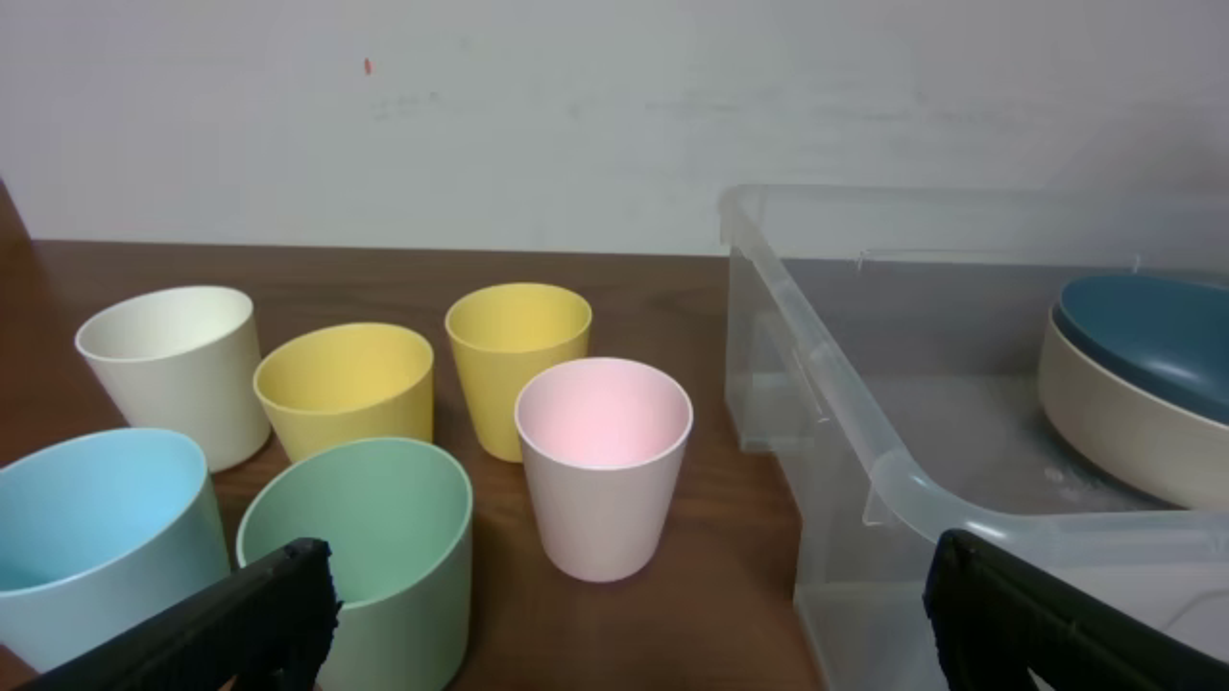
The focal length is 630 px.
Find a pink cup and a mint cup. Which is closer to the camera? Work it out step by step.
Pink cup: pixel (603, 405), depth ≈ 30.4 cm
Mint cup: pixel (377, 498), depth ≈ 25.3 cm
Depths: 25.3 < 30.4
Answer: mint cup
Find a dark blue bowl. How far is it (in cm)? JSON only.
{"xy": [1145, 323], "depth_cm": 37.9}
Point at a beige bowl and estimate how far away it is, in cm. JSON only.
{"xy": [1155, 444], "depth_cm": 30.5}
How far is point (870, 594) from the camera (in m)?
0.198
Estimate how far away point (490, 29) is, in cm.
49.7
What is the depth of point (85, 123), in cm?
53.9
